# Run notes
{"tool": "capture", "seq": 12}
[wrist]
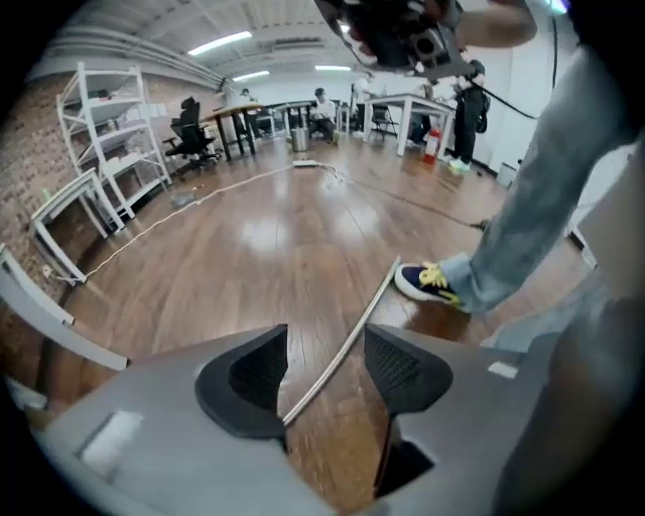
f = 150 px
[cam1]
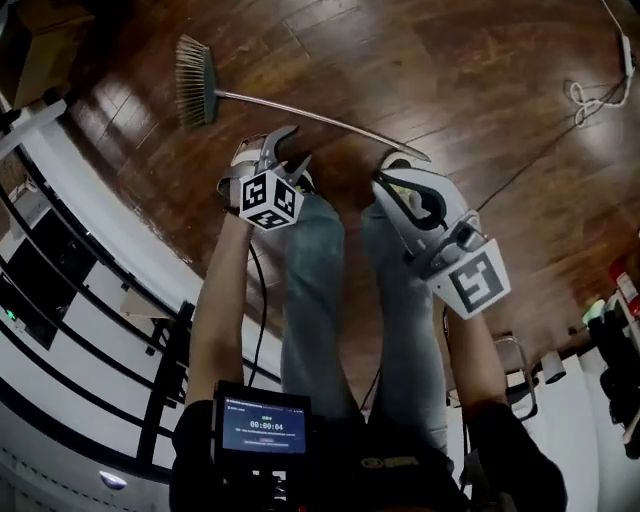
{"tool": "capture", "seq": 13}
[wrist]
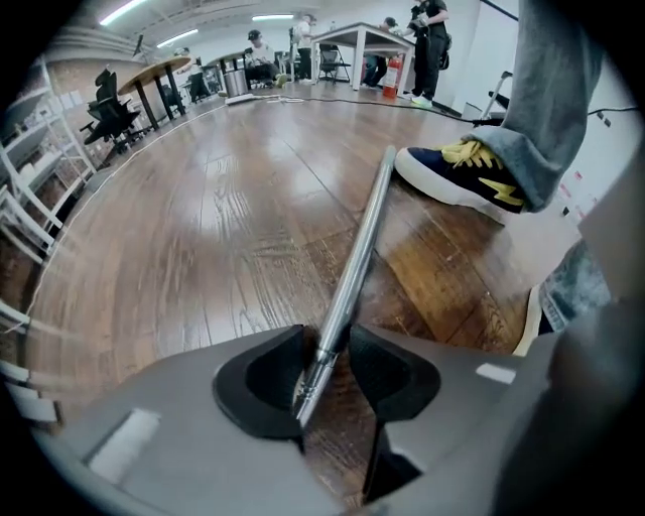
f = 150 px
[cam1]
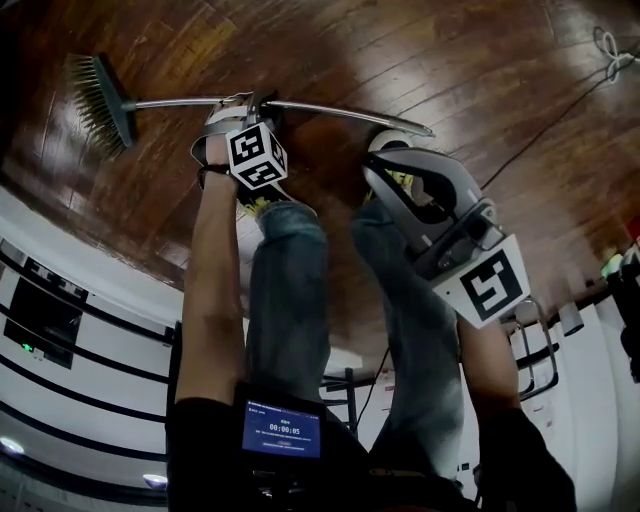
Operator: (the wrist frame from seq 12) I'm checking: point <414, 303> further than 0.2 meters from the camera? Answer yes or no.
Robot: yes
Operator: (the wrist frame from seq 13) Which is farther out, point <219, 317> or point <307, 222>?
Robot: Looks like point <307, 222>.
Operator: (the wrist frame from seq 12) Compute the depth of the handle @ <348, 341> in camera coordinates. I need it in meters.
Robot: Around 0.330 meters.
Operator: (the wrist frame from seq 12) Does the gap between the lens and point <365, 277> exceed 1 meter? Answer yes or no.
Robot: no
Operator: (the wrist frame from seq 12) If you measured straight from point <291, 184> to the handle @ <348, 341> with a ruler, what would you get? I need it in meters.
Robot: Roughly 0.982 meters in a straight line.
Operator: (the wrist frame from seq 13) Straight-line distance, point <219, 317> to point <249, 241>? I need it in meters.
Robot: approx 0.079 meters
